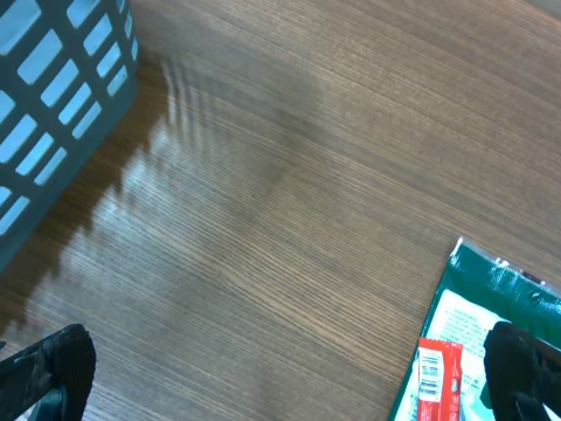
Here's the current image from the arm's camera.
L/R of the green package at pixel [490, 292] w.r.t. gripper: Right.
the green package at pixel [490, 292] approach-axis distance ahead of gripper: 16.5 centimetres.
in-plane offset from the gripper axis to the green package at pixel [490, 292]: Right by 15.4 centimetres / down by 11.3 centimetres.
